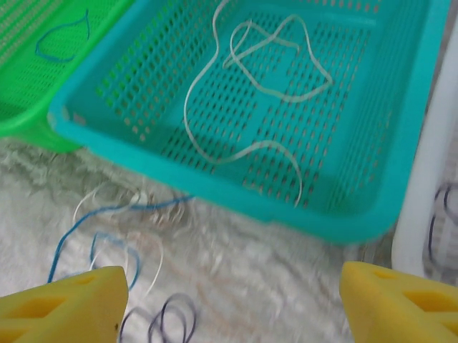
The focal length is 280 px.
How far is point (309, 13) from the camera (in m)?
0.373
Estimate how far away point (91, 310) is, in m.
0.073
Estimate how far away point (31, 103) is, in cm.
37.3
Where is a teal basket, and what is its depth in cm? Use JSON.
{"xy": [351, 137], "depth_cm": 27.5}
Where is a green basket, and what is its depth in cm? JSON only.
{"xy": [31, 78], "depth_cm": 39.7}
